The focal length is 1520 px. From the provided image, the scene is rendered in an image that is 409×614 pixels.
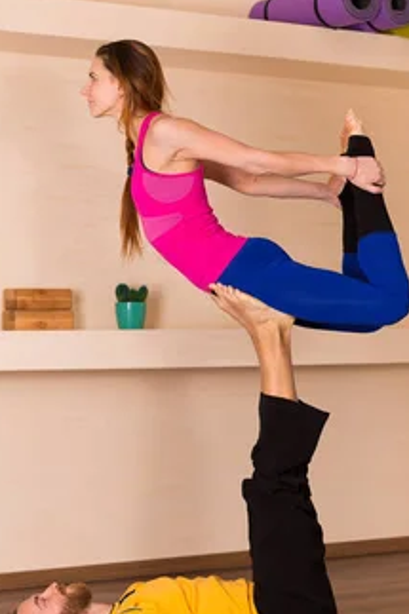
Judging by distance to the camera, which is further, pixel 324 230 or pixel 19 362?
pixel 324 230

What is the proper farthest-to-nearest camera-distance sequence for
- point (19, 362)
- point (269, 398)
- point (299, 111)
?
point (299, 111)
point (19, 362)
point (269, 398)

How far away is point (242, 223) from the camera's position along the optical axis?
5.79 m

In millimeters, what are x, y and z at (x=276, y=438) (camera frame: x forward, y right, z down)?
(3892, 185, 336)

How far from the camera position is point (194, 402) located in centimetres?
568

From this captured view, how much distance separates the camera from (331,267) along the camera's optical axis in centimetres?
601

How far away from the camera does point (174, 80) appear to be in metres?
5.66

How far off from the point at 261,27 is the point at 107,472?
1.69 metres

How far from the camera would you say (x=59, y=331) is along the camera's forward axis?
16.4 ft

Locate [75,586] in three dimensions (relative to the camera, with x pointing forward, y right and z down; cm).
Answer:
(375, -32, 69)

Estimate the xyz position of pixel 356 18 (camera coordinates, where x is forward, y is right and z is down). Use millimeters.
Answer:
(5451, 549, -1042)

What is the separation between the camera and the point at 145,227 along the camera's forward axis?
13.4 ft

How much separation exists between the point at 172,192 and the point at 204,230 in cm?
13

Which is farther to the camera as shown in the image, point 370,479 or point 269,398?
point 370,479

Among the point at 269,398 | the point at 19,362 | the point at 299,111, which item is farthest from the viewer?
the point at 299,111

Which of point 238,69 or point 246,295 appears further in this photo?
point 238,69

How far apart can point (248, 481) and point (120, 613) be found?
0.47m

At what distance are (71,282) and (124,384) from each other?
434 mm

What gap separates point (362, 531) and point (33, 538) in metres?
1.43

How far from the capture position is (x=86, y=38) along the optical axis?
505 centimetres

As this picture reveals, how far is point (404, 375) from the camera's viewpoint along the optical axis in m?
6.21

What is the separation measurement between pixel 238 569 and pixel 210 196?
140 centimetres

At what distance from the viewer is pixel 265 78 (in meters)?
5.87
